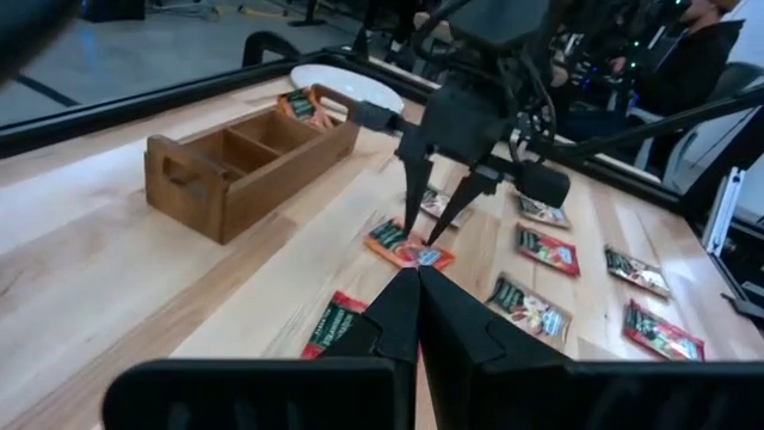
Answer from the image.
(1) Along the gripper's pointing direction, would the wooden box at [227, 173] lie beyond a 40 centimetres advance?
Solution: no
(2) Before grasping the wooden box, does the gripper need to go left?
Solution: yes
